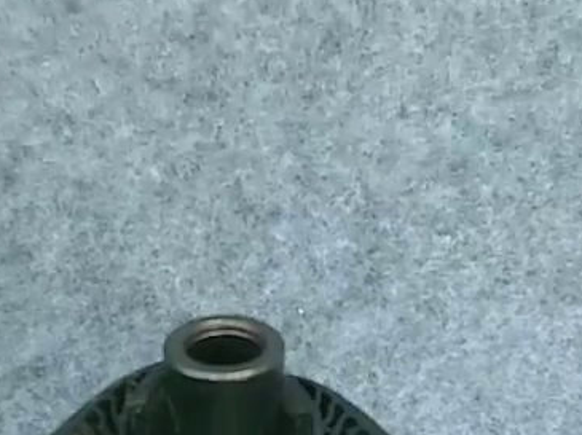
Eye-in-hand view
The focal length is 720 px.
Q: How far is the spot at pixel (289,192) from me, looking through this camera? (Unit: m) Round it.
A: 0.16m
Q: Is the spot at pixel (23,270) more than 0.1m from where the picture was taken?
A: yes
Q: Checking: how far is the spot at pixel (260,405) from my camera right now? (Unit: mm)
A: 109mm
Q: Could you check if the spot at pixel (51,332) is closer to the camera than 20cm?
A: yes
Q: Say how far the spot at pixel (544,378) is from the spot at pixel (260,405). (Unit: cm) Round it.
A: 8cm
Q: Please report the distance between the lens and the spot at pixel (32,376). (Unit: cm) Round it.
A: 16cm
